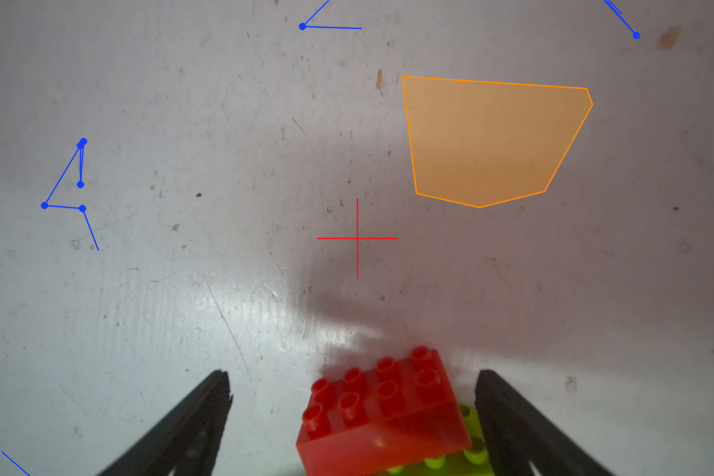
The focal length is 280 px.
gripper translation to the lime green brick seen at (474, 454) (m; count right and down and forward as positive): (0.048, 0.030, -0.005)
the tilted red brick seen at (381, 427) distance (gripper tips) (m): 0.024
